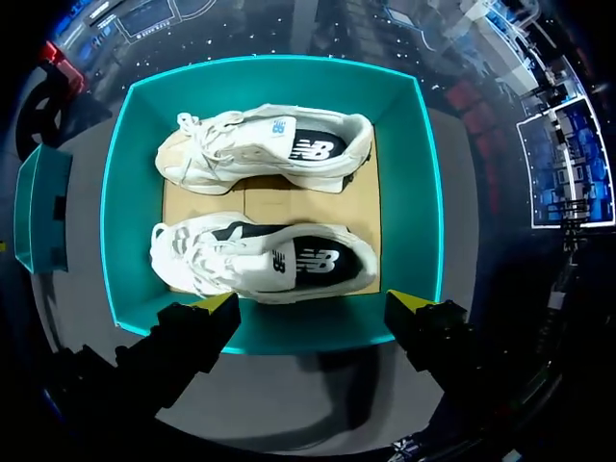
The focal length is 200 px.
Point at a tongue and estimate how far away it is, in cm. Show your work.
Pixel: (270, 271)
Opposite edges: (238, 279), (295, 263)
Span in pixels = √((295 - 238)² + (279 - 263)²) = 59 px
Actual span ≈ 6.0 cm
Distance from the camera = focal length × actual span / span in pixels = 200 × 6.0 / 59 = 20.3 cm
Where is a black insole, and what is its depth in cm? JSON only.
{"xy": [325, 262], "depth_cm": 24.9}
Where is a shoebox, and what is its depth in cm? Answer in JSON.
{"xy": [268, 199], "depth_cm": 29.1}
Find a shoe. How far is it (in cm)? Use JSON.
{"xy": [315, 146], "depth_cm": 25.5}
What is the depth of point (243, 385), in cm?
27.5
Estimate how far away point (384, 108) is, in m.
0.261
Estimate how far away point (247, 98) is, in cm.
22.9
